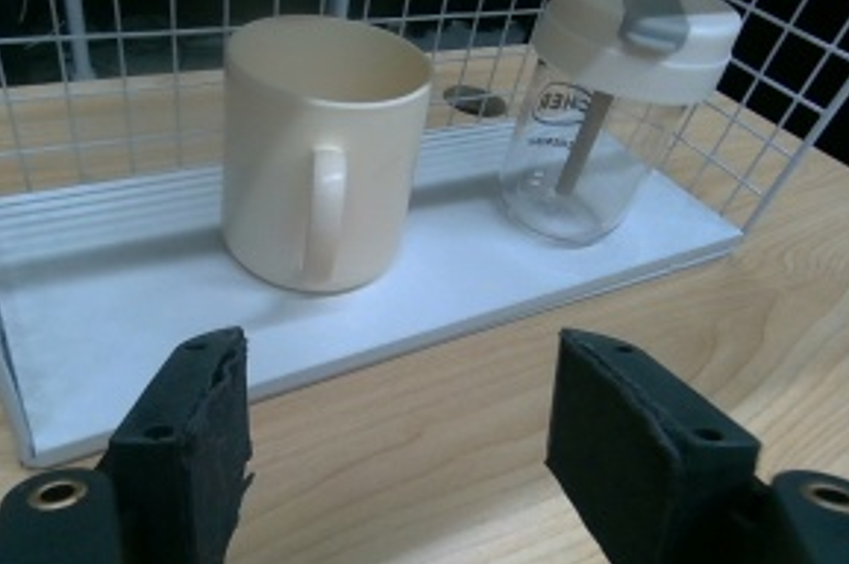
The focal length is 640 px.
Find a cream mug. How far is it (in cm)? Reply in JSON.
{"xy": [327, 77], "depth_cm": 26.9}
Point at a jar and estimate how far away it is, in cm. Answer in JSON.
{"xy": [633, 57], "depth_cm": 25.6}
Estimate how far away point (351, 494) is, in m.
0.238
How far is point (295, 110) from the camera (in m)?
0.224
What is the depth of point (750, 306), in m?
0.352
